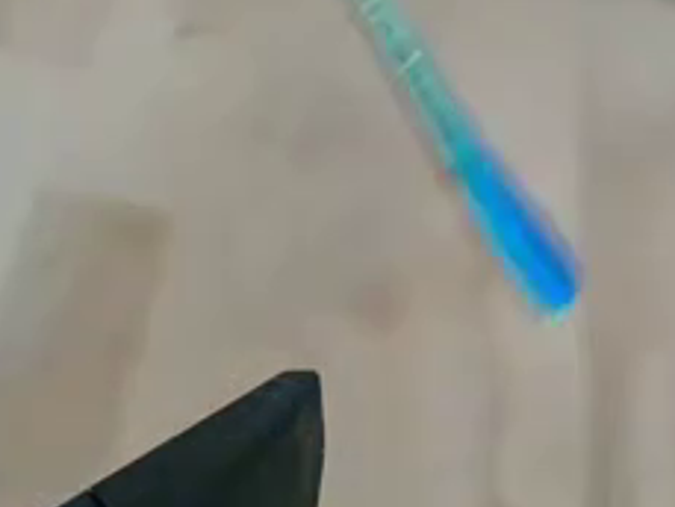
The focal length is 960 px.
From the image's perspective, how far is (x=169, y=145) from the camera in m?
0.393

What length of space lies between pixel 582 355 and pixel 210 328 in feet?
0.546

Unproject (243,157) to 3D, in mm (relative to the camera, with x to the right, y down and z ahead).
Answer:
(-37, -40, 404)

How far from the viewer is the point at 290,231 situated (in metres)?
0.395

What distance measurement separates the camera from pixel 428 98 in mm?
458

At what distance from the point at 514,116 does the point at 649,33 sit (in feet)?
0.457

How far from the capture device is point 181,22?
42.5cm

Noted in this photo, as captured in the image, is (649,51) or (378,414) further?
(649,51)

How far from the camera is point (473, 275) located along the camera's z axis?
419 mm

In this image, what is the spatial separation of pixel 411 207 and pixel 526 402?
98 mm

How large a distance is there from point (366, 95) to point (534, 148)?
9.0 cm

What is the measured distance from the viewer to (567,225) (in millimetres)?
453

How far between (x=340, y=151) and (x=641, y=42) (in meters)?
0.228

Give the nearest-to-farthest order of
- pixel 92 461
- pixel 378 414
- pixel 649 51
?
pixel 92 461 → pixel 378 414 → pixel 649 51

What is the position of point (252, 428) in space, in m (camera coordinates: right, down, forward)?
(-0.007, 0.016, 0.090)

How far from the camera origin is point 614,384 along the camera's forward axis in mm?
419

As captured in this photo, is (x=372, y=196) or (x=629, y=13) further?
(x=629, y=13)

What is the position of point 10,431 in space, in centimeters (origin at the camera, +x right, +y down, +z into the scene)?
(-10.3, 5.7, 32.3)

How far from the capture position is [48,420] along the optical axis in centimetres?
32.9

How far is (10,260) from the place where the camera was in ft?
1.144

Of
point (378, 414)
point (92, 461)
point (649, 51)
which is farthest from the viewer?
point (649, 51)
